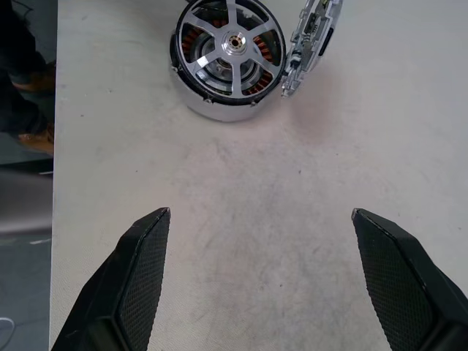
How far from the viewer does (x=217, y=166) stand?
21.6 centimetres

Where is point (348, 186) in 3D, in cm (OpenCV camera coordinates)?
(9.0, 1.0, 22.2)

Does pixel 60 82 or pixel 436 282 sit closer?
pixel 436 282

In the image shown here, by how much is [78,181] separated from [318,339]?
0.606 feet

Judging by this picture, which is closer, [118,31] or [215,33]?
[215,33]

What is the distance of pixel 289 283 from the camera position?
0.184 metres

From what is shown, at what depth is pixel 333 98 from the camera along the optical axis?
266mm

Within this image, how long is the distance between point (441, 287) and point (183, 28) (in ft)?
0.653

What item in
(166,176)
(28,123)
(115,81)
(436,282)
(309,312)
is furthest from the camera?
(28,123)

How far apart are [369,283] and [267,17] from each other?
0.191 m

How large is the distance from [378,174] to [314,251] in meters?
0.087

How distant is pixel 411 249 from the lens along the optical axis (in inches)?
3.01

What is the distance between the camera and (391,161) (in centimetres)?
23.8

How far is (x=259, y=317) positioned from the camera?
0.173 meters

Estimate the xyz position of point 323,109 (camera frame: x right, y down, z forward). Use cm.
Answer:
(8.2, -5.8, 25.8)

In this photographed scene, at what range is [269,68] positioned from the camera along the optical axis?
206 mm

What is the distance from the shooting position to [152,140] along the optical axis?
0.720 ft
